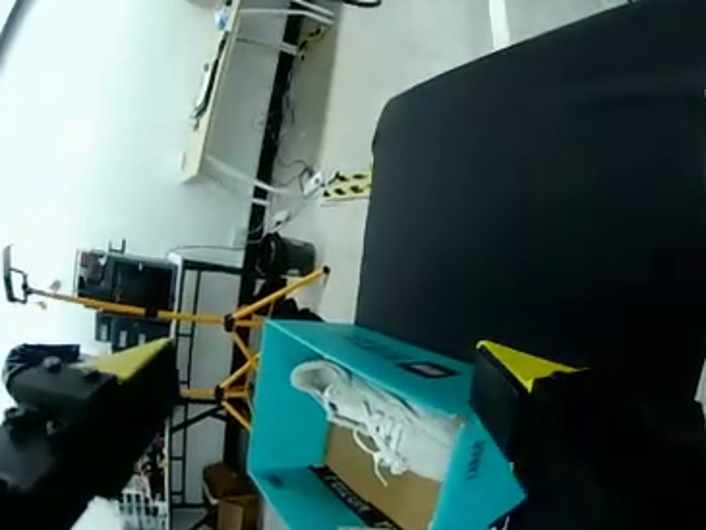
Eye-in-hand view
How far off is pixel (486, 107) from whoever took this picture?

0.49 metres

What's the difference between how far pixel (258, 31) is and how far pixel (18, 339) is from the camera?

0.76 metres

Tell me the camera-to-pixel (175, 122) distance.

2.73 metres

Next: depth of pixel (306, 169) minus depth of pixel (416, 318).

2.13 metres

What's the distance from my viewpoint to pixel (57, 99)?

2.20 metres

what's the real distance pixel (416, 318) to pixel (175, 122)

2.83 metres

